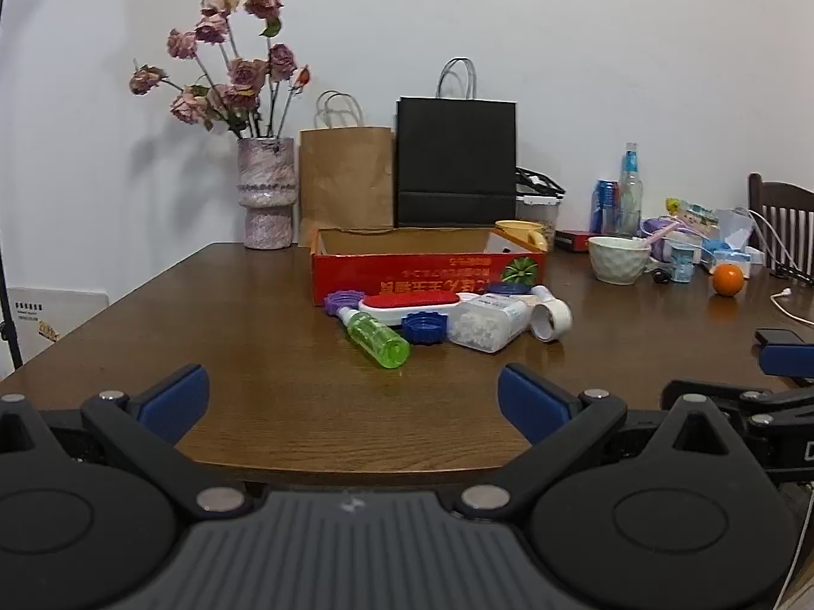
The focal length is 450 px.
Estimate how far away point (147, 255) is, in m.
1.108
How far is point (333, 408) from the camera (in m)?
0.357
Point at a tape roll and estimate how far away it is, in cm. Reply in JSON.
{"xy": [551, 320], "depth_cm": 46.8}
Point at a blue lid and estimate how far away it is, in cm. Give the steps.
Position in the image: (423, 326)
Endpoints: (401, 328), (446, 328)
Span in pixels = 446 − 401 = 45 px
True span ≈ 4.9 cm
Depth = focal length × true span ÷ span in pixels = 450 × 4.9 ÷ 45 = 49.0 cm
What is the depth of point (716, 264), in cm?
72.8
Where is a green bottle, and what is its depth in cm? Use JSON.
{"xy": [365, 331], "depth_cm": 45.9}
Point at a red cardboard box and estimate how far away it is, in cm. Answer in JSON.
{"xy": [395, 260], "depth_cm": 60.2}
